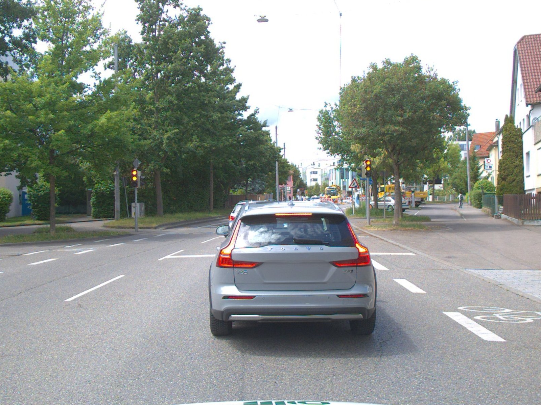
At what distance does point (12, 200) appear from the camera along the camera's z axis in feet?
124

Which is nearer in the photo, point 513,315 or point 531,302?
point 513,315

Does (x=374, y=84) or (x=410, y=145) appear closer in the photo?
(x=374, y=84)

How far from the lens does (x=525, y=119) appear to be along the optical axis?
139ft

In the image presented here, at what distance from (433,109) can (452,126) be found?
3.53ft

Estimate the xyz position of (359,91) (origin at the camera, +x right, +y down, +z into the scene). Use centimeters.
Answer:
(383, -453, 2342)

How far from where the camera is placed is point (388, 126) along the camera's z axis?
23.4 m

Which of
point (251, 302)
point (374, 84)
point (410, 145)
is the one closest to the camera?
point (251, 302)

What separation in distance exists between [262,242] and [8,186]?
3914cm

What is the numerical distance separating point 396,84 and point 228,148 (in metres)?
34.1

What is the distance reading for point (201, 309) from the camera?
7685mm

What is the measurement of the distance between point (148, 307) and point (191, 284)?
7.11 feet

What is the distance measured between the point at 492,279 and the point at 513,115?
113ft

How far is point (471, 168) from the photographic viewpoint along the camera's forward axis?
242ft

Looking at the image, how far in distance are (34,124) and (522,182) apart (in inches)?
1302

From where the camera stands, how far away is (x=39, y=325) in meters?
7.06

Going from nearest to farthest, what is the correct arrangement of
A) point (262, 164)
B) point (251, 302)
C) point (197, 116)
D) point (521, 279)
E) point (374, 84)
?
point (251, 302)
point (521, 279)
point (374, 84)
point (197, 116)
point (262, 164)

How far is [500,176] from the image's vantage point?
40938 mm

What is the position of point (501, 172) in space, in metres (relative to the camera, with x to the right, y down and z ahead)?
(17.11, -2.12, 40.90)

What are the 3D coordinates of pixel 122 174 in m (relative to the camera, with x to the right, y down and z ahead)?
(-11.01, -2.00, 40.23)

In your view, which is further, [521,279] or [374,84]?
[374,84]

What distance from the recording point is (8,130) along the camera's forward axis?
21.8 meters

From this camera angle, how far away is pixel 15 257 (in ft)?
56.3
